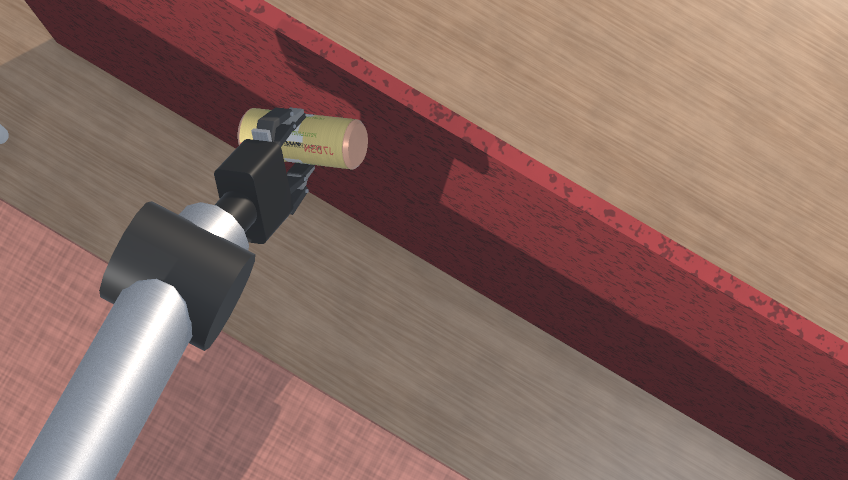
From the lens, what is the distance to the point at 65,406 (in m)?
1.823

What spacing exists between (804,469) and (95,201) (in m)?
1.189

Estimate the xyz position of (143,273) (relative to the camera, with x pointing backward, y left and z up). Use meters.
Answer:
(-1.900, 0.265, -0.032)

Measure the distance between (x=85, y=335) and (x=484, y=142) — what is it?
1.859 feet

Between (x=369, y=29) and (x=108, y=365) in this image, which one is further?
(x=369, y=29)

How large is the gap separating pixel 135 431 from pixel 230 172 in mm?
310

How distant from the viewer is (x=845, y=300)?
126.54 inches

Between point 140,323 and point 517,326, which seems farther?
point 517,326

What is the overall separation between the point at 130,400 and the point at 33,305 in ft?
1.701

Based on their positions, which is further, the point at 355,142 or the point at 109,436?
the point at 355,142

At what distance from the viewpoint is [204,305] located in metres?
1.897

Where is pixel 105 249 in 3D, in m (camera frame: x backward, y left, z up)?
(-3.214, 0.510, -0.015)

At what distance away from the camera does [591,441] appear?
318.2cm

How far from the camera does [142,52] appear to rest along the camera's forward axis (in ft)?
9.144

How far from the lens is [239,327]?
3.200 metres

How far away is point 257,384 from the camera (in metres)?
2.307

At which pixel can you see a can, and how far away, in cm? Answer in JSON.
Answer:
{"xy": [317, 140], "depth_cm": 210.7}

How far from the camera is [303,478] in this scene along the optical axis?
229.4 cm
